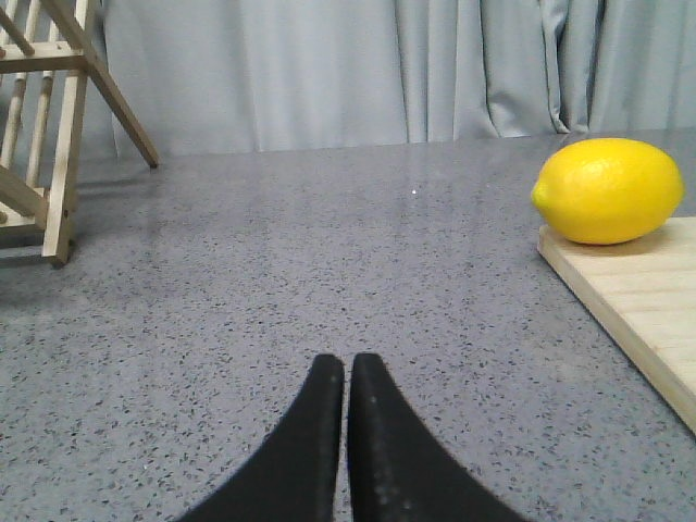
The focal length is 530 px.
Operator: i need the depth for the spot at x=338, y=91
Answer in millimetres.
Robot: 677
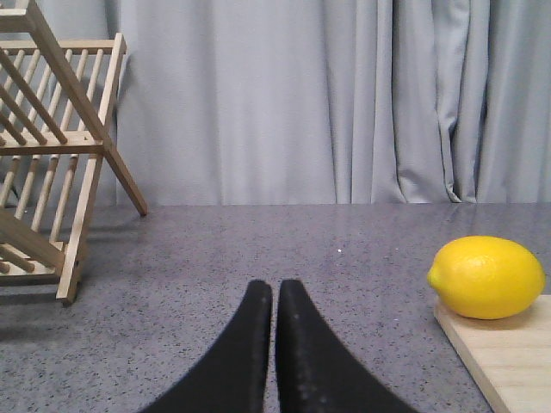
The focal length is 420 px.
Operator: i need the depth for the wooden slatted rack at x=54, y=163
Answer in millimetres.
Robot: 505
